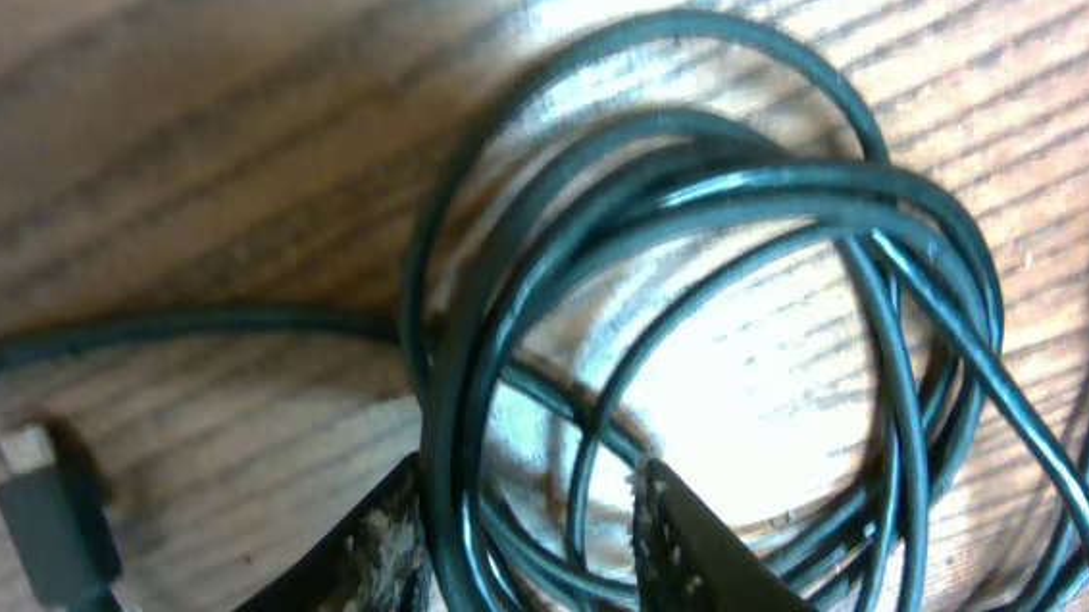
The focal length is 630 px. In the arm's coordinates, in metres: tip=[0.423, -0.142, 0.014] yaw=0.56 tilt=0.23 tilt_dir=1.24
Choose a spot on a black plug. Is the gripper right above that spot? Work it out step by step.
Black plug: at (45, 509)
Spot straight below the gripper: (519, 420)
Gap right in the picture ≈ -0.076 m
Gap up in the picture ≈ -0.004 m
Picture right, in the arm's axes = (cos(yaw), sin(yaw)) = (cos(0.56), sin(0.56)) = (0.847, 0.531)
Picture up, in the arm's axes = (-sin(yaw), cos(yaw)) = (-0.531, 0.847)
Move = gap right × picture right + gap up × picture up = -0.076 × (0.847, 0.531) + (-0.004) × (-0.531, 0.847) = (-0.062, -0.044) m
Target = tip + move = (0.423, -0.142) + (-0.062, -0.044) = (0.361, -0.186) m
Length of the move = √((-0.062)² + (-0.044)²) = 0.076 m
Lined up (within 0.02 m)? 0.076 ≥ 0.02, so no
